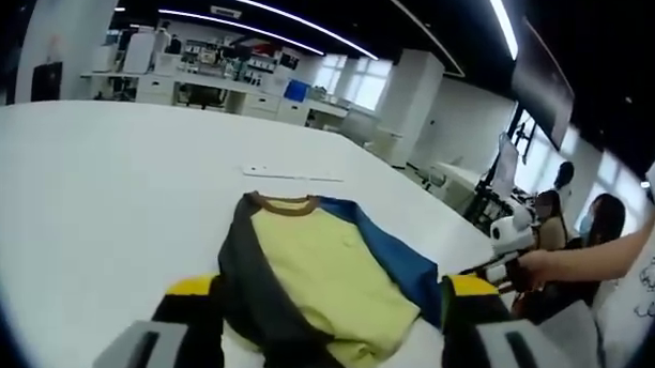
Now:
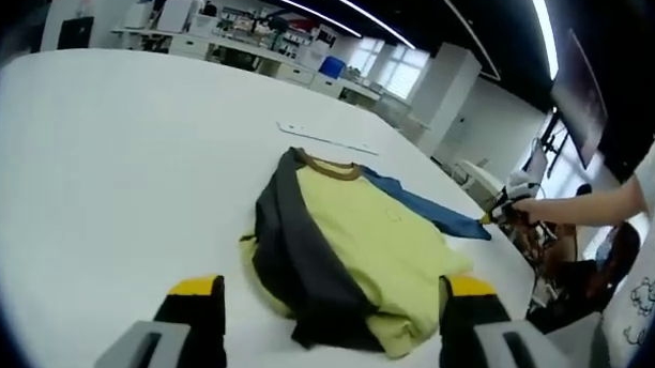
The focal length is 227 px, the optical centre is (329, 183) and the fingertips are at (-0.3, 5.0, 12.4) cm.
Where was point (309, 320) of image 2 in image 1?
[273, 352]
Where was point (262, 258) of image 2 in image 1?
[226, 304]
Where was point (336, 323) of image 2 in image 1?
[299, 352]
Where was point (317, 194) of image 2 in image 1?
[272, 236]
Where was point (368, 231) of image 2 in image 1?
[324, 264]
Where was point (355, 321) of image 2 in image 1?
[316, 349]
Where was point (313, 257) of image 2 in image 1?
[267, 300]
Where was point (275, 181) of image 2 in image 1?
[232, 231]
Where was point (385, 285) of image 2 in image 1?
[337, 315]
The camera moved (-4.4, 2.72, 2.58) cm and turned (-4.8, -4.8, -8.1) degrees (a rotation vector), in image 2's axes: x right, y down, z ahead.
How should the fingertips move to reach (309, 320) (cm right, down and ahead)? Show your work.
Match in image 1: (273, 352)
Lens distortion: too large to triangulate
Depth ≈ 15.3 cm
Right of the camera ≈ -1.6 cm
Down from the camera ≈ 10.7 cm
From the fingertips = (right, down, depth) − fingertips = (-1.6, 10.7, 15.3) − (-0.3, 5.0, 12.4) = (-1.3, 5.7, 2.9) cm
Between the fingers? no
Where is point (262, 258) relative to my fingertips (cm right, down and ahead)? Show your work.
Match in image 1: (226, 304)
Lens distortion: too large to triangulate
Depth ≈ 18.3 cm
Right of the camera ≈ -5.8 cm
Down from the camera ≈ 6.5 cm
From the fingertips = (right, down, depth) − fingertips = (-5.8, 6.5, 18.3) − (-0.3, 5.0, 12.4) = (-5.5, 1.5, 5.9) cm
Between the fingers? no
